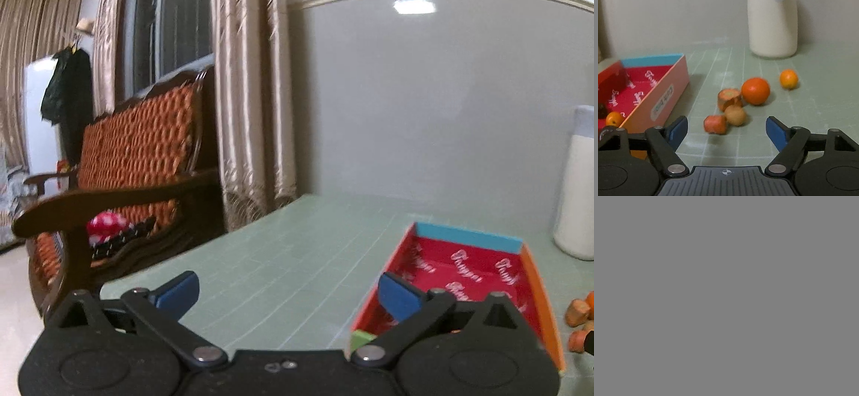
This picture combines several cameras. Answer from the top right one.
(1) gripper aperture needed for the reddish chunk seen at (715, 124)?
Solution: 27 millimeters.
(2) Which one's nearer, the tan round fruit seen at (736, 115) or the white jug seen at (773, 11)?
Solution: The tan round fruit.
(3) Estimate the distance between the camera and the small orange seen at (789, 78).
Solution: 267 millimeters.
